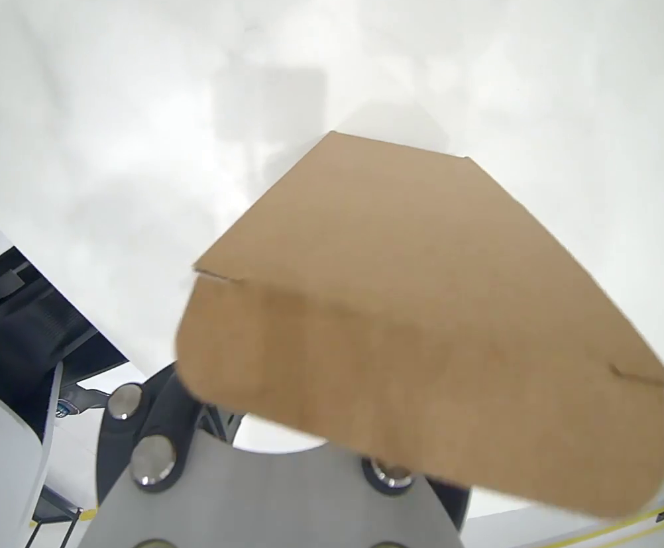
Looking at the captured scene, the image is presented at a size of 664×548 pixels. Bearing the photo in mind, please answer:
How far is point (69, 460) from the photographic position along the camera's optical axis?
1488 mm

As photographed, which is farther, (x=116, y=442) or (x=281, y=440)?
(x=281, y=440)

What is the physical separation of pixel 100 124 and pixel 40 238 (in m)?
0.12

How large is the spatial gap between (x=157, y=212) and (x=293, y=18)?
15.5 centimetres

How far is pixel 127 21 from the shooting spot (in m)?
0.15

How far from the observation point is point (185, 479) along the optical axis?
0.06 m

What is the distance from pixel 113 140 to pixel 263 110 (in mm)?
103

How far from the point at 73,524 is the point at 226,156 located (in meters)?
2.65

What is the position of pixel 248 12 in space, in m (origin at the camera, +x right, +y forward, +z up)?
(-0.044, 0.152, 0.141)

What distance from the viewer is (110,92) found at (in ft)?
0.55

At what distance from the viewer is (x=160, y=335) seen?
0.920 feet

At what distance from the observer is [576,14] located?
163 millimetres

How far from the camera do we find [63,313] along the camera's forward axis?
1.859 ft

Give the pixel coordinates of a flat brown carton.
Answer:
[423, 330]

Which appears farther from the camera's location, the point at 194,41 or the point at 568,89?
the point at 568,89

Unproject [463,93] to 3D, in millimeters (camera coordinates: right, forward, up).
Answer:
(76, 183, 104)

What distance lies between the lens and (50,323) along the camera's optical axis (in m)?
0.56

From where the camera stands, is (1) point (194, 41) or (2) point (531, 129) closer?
(1) point (194, 41)
